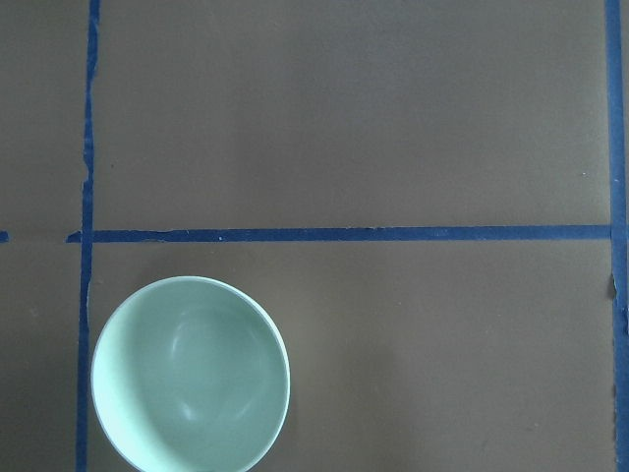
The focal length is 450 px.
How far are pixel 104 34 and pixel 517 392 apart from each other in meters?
0.428

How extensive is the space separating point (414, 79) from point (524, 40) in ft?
0.274

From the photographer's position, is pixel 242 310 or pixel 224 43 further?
pixel 224 43

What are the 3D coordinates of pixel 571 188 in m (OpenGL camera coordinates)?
(0.183, 0.033, -0.326)

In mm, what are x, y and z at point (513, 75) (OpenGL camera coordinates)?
(145, 117, -334)

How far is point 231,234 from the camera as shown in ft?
1.174

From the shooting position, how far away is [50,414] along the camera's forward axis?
0.372m

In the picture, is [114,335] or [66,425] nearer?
[114,335]

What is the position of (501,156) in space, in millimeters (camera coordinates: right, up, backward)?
(136, 57, -333)

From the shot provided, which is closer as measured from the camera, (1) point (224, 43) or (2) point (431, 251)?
(2) point (431, 251)

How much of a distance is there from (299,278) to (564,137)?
220 millimetres

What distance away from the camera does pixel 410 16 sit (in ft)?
1.132

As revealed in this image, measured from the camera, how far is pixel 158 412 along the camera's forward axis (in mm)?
344

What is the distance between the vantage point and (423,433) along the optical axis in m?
0.332

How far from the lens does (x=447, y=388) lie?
0.331 meters

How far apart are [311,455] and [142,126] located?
292 mm

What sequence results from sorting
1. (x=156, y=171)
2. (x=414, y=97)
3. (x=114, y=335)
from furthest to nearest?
(x=156, y=171)
(x=414, y=97)
(x=114, y=335)

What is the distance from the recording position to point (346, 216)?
346 mm

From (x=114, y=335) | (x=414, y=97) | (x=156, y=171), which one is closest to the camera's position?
(x=114, y=335)

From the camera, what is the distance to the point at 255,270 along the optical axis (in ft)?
1.163

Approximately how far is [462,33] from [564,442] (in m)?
0.305

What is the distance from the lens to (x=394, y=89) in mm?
345

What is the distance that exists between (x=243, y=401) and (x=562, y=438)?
0.760 feet
